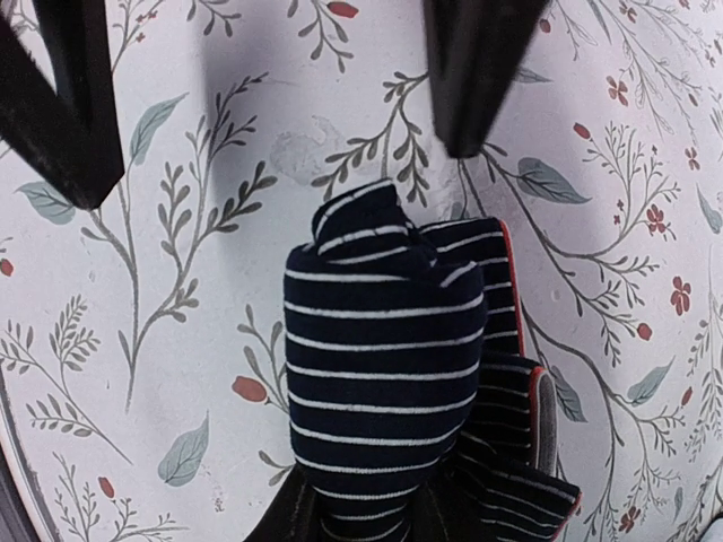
Prompt: what depth is the surface at (104, 368) at
[centimeters]
Response: 10.2

Prompt: Determine the distance from the surface at (658, 515) to the surface at (236, 92). [centimeters]
Response: 25.7

Prompt: What's the z-distance of the surface at (99, 446) from the camera (centimeters)?
Response: 10.0

Prompt: how far the surface at (581, 268) from the surface at (302, 440)
[centimeters]
Response: 10.8

Prompt: Not the pixel distance, the real one: how far is the surface at (104, 368) from the surface at (99, 446) (centimeters)?
Response: 2.9

